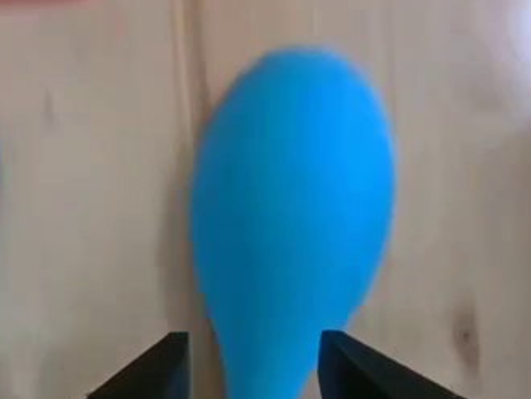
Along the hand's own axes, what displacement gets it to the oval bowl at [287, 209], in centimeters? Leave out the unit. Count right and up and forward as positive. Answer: +0.7, +2.4, +3.3
